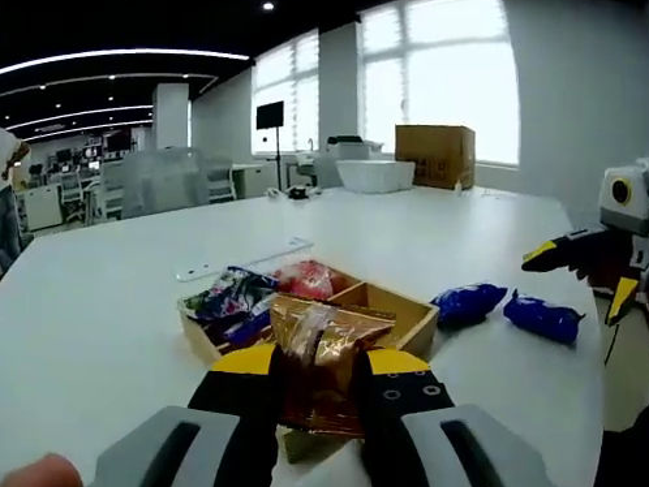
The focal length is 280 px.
The spot at (422, 242) is at a depth of 60.9 cm.
In the depth comparison of the spot at (110, 77) and the spot at (548, 232), the closer one is the spot at (548, 232).
In this image, the depth of the spot at (467, 59) is roughly 181.8 cm.
Measured from the camera, the farther of the spot at (257, 240) and the spot at (375, 177) is the spot at (375, 177).
